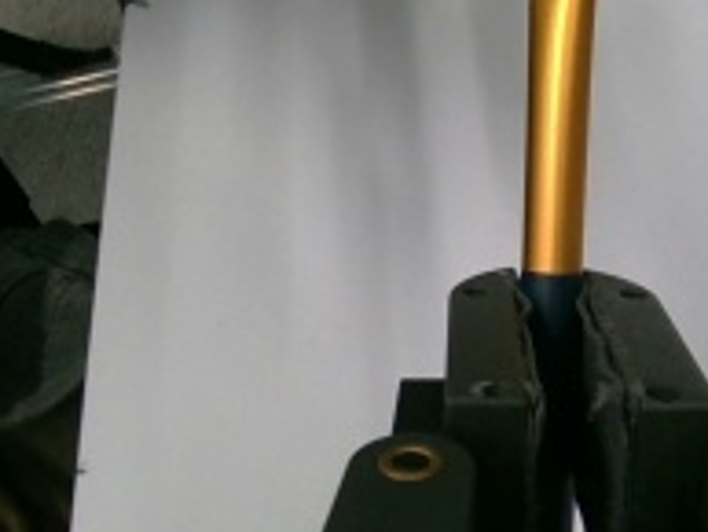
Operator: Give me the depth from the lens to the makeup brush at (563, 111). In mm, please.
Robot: 88
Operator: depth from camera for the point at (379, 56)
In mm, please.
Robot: 291
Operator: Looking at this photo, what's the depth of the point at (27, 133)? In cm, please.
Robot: 119.2
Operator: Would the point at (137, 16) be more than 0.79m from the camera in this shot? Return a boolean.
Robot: false
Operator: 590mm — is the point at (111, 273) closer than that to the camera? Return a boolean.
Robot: true
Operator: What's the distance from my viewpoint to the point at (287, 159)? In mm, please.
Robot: 281
